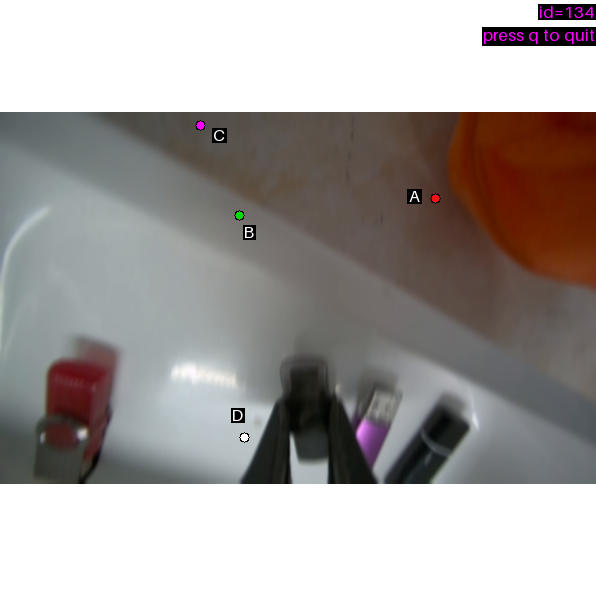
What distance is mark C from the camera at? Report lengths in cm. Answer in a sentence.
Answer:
The z-distance from the camera to mark C is 7.4 cm.
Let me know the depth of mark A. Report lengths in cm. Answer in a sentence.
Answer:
From the viewpoint of this photo, mark A is 8.6 cm away.
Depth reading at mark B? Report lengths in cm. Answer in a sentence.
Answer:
The estimated depth of mark B from the camera is 8.1 cm.
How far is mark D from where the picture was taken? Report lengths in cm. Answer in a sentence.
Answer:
The camera sees mark D at a depth of 10.3 cm.
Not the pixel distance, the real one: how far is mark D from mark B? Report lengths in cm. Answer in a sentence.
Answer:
The actual distance between mark D and mark B is close to 9.7 cm.
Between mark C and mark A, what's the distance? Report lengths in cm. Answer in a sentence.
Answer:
distance from mark C to mark A is roughly 9.4 cm
